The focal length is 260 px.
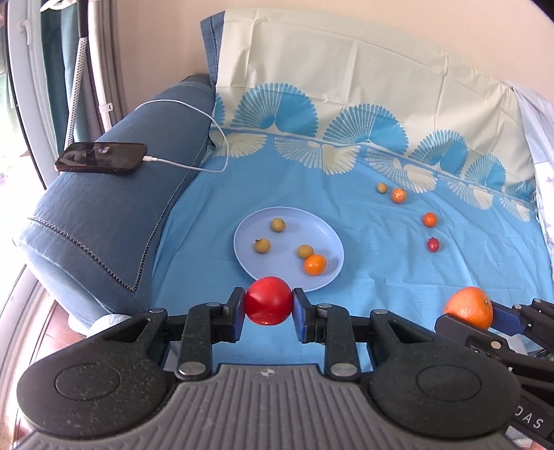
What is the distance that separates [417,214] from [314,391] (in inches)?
25.67

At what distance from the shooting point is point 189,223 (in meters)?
0.49

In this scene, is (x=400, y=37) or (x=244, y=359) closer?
(x=244, y=359)

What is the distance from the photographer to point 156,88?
0.85 m

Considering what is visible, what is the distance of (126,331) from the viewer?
3.00 inches

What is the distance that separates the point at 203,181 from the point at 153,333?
0.53m

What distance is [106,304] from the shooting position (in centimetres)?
27.9

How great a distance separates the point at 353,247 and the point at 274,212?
0.17 meters

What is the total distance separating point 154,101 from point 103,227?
0.42 m

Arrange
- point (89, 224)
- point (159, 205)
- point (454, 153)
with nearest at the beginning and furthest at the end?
point (89, 224) < point (159, 205) < point (454, 153)

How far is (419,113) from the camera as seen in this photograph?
0.67 meters

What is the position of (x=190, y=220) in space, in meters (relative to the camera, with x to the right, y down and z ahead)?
(-0.158, -0.023, 0.491)

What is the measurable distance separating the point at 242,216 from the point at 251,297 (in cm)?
38.3

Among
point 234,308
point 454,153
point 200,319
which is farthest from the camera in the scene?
point 454,153

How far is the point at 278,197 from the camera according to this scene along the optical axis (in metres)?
0.57

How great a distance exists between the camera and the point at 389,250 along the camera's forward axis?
0.49 m

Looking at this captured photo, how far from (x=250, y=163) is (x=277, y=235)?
26.3 centimetres

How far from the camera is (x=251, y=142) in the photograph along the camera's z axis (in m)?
0.72

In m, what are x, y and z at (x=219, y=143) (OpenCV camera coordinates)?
(-0.147, -0.257, 0.706)

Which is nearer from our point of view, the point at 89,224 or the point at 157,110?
the point at 89,224

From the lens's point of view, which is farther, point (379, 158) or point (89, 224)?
point (379, 158)

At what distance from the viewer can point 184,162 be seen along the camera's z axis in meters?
0.52

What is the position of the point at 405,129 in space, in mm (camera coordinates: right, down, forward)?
(425, -322, 683)
